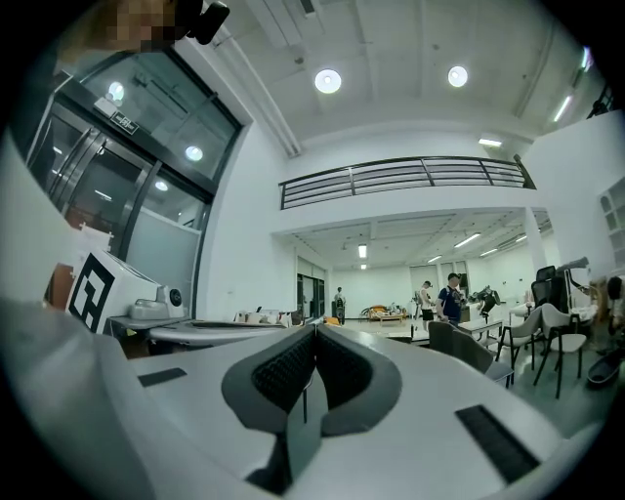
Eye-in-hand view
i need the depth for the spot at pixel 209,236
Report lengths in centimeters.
179.9
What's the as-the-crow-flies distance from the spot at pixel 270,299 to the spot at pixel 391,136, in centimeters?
499.2
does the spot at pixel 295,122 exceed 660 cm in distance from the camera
No
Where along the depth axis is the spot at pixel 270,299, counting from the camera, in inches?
109.7
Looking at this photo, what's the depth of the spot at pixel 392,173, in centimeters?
269.8
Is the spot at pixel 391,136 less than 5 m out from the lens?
Yes
